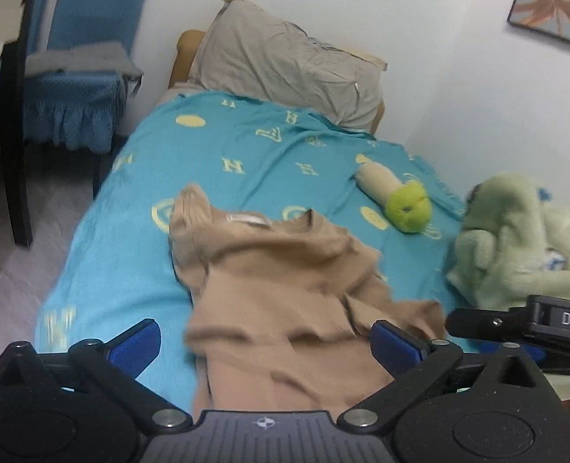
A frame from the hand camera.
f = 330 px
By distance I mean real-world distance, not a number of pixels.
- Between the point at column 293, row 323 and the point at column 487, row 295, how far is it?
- 13.0 inches.
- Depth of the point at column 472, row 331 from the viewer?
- 6.5 inches.
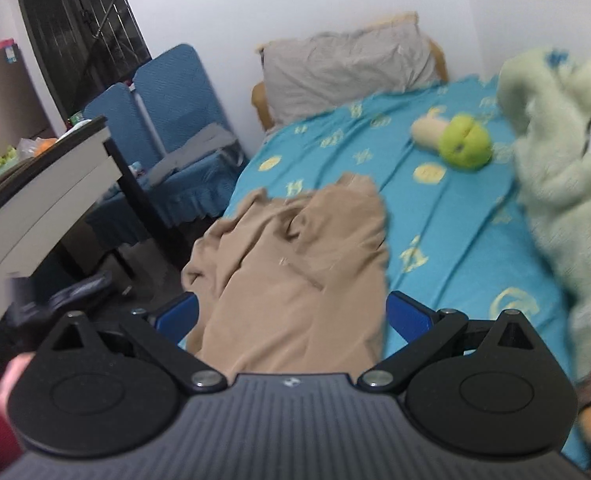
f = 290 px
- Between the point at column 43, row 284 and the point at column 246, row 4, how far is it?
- 64.1 inches.
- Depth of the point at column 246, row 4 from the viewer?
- 36.9 inches.
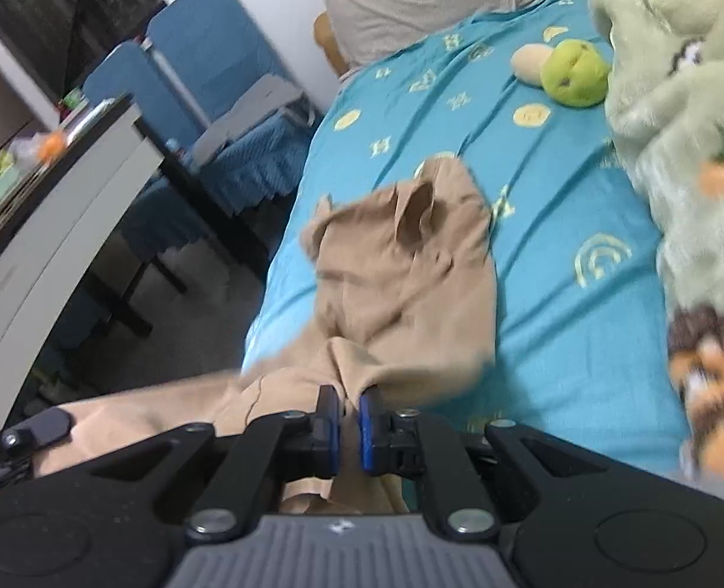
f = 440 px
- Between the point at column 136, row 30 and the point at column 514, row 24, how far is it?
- 57.8 inches.
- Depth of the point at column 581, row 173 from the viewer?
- 19.6 inches.
